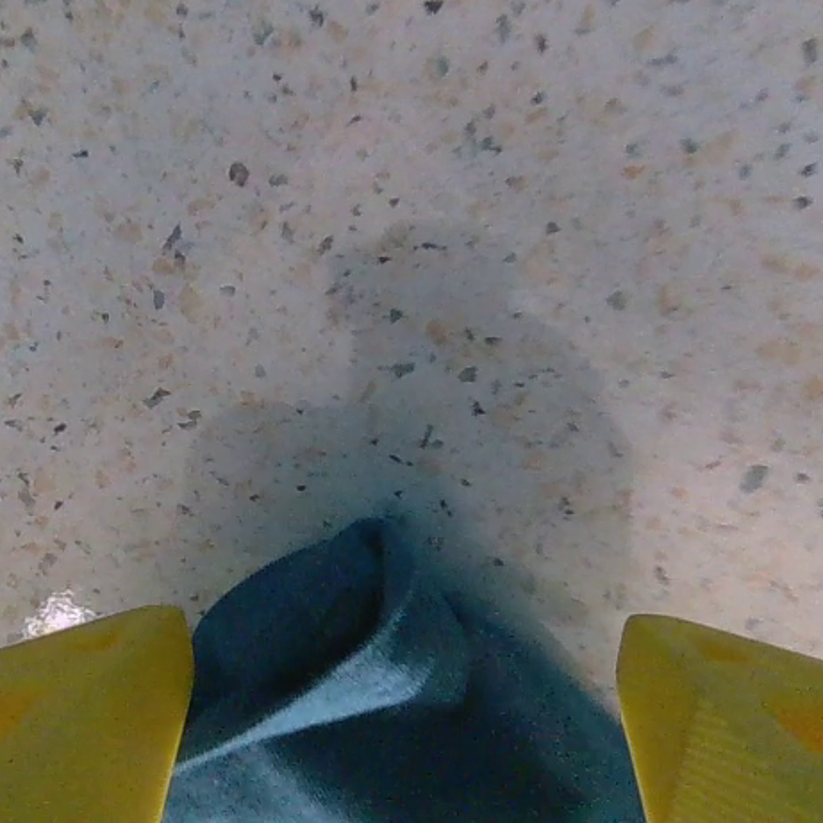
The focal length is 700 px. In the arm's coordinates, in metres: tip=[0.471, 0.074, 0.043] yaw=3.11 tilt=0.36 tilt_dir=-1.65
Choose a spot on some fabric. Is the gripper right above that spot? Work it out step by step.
Fabric: at (438, 743)
Where the gripper would land: (400, 601)
Error right in the image ≈ 0.007 m
Error up in the image ≈ -0.029 m
Image right, in the arm's axes = (cos(yaw), sin(yaw)) = (cos(3.11), sin(3.11)) = (-1.000, 0.032)
Image up, in the arm's axes = (-sin(yaw), cos(yaw)) = (-0.032, -1.000)
Move = error right · image right + error up · image up = 0.007 · (-1.000, 0.032) + (-0.029) · (-0.032, -1.000) = (-0.006, 0.029) m
New position = tip + move = (0.471, 0.074) + (-0.006, 0.029) = (0.465, 0.103) m
Length of the move = √((-0.006)² + 0.029²) = 0.030 m
Lined up (within 0.02 m)? 0.030 ≥ 0.02, so no
